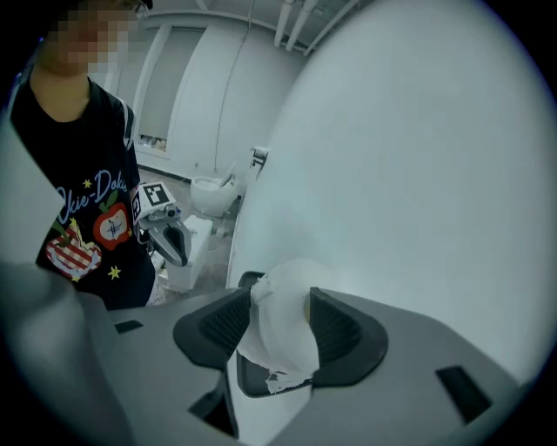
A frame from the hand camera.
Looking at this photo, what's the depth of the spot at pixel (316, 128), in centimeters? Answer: ~30.5cm
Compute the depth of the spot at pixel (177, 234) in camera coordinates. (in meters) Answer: ~0.255m
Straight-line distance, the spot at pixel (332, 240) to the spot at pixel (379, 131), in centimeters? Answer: ~15.3cm
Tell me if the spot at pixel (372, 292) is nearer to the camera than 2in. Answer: no
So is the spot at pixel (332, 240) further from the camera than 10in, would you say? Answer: no
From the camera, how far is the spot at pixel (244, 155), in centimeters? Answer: ~163.2cm
